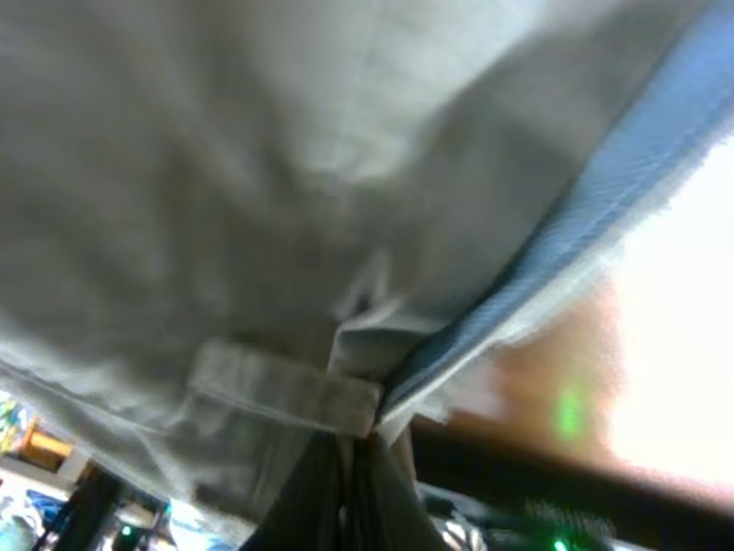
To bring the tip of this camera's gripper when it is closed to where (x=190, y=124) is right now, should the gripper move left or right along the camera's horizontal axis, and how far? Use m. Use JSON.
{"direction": "left", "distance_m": 0.051}

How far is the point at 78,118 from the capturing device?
0.157m

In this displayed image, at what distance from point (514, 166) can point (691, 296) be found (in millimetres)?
71

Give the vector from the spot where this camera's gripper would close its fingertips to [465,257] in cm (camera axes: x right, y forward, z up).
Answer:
(3.5, 6.2, 4.0)

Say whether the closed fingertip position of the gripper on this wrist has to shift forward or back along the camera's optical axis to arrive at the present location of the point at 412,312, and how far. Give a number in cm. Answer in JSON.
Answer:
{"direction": "forward", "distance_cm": 6.9}

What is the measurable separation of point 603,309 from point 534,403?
0.076m

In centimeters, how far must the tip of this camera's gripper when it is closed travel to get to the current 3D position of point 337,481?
1.8

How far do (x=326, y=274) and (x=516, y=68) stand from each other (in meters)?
0.086

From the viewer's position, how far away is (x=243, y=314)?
18.0 centimetres

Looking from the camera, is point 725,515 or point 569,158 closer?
point 569,158

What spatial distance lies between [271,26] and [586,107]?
81 mm

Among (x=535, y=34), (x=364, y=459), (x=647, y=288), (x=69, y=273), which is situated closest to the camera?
(x=364, y=459)

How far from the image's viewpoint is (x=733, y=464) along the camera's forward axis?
0.216 metres

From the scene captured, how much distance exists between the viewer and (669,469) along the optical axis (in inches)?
9.34

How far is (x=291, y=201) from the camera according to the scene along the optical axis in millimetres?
160

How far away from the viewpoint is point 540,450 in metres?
0.264

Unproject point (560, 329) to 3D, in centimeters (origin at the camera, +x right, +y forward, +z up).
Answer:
(7.1, 18.7, -2.0)

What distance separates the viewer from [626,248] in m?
0.148

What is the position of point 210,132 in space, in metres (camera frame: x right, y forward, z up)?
(-0.049, 0.152, 0.045)

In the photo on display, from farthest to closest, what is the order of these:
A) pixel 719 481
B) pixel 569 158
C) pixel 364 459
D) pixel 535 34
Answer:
pixel 719 481 > pixel 569 158 > pixel 535 34 > pixel 364 459

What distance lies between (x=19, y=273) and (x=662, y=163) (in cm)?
21.3

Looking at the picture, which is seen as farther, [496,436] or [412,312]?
[496,436]

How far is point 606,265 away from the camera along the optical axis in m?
0.156

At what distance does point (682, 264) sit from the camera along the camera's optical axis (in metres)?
0.147

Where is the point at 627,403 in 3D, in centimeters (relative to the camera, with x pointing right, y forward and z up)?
(10.7, 20.7, -5.2)

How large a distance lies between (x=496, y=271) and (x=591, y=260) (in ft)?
0.091

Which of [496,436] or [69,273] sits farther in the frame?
[496,436]
